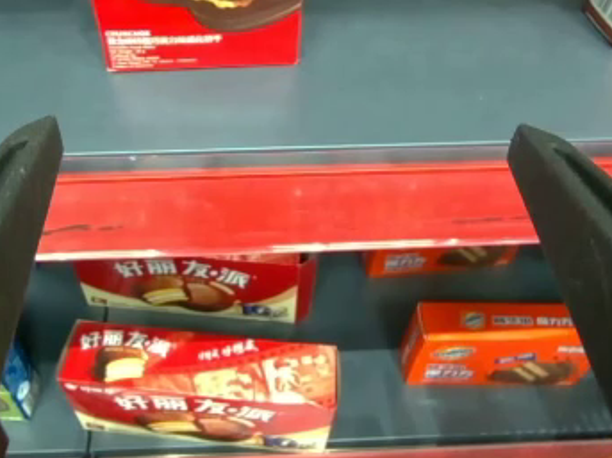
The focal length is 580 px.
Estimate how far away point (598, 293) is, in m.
0.090
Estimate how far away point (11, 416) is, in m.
0.542
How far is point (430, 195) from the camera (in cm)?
24.8
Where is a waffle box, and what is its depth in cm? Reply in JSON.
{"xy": [222, 389], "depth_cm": 46.4}
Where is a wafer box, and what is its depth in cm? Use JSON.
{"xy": [507, 344], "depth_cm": 52.5}
